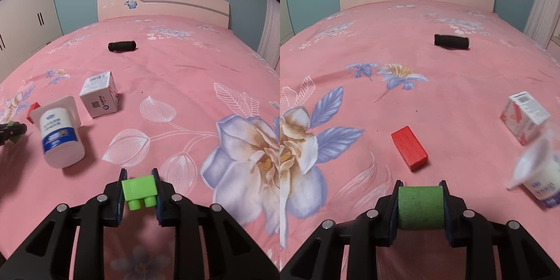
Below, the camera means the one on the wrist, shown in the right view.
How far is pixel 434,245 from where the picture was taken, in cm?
approximately 10.4 cm
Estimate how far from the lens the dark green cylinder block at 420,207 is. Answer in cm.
approximately 8.7 cm
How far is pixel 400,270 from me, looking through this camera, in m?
approximately 0.088 m
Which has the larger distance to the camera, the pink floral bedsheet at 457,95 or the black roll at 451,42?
the black roll
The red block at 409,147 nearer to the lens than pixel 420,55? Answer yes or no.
yes
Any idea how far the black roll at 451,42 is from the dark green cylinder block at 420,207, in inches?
approximately 14.0 in
